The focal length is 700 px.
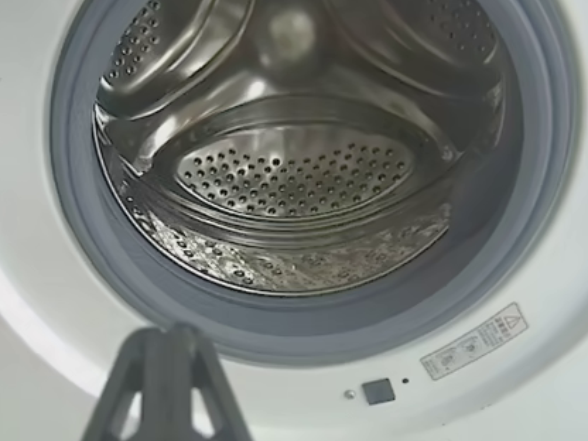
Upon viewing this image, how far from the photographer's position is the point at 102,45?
0.439 metres

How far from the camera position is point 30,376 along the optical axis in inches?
21.10

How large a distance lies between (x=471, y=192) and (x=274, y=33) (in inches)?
15.14

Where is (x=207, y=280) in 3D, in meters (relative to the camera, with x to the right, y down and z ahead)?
(-0.072, 0.050, 0.565)

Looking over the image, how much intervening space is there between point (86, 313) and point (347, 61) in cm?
44.7

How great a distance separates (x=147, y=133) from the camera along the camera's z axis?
0.864 meters

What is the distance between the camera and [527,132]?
46.6cm

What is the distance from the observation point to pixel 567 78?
1.483ft

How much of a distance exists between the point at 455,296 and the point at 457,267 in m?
0.022

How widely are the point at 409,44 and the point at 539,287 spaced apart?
359mm

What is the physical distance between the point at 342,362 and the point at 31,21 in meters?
0.336

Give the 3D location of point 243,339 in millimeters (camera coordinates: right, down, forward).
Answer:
(-41, 95, 544)

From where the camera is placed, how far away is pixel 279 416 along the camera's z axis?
22.57 inches

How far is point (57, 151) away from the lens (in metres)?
0.470

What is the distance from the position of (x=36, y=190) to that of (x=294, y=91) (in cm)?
42.7

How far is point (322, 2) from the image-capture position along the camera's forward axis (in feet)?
2.588

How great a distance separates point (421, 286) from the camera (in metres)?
0.534

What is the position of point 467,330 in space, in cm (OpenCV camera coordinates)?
(12.8, 8.4, 54.0)
